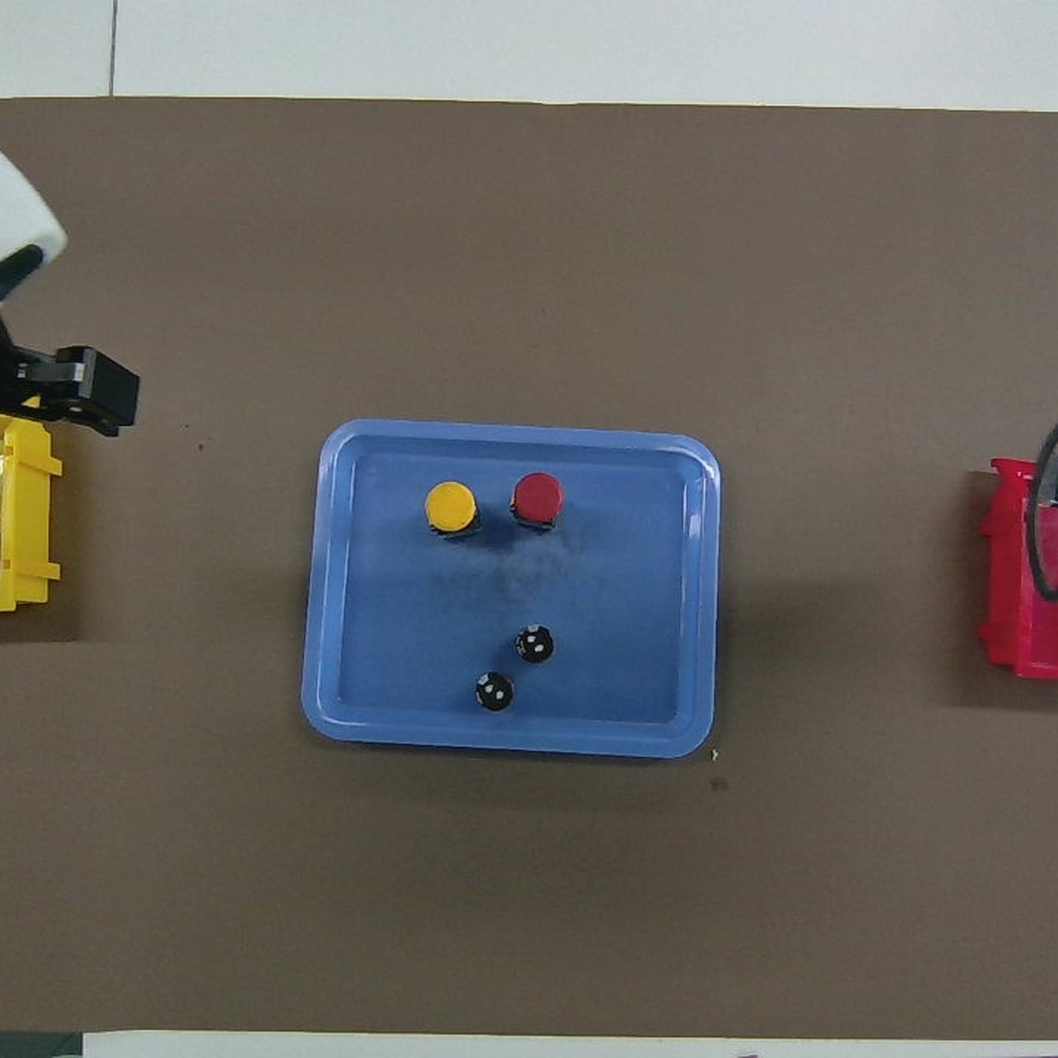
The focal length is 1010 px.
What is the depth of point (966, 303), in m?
0.881
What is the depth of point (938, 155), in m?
0.891
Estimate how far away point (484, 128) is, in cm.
89.4
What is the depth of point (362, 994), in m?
0.814
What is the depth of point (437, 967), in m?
0.815
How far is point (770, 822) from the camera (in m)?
0.836
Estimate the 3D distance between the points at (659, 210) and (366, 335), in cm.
28.0
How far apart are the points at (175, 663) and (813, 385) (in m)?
0.594
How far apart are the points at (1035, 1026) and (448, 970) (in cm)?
47.4
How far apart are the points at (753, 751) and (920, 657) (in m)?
0.162
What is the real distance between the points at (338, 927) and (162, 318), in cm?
53.8
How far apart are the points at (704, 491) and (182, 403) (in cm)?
45.5
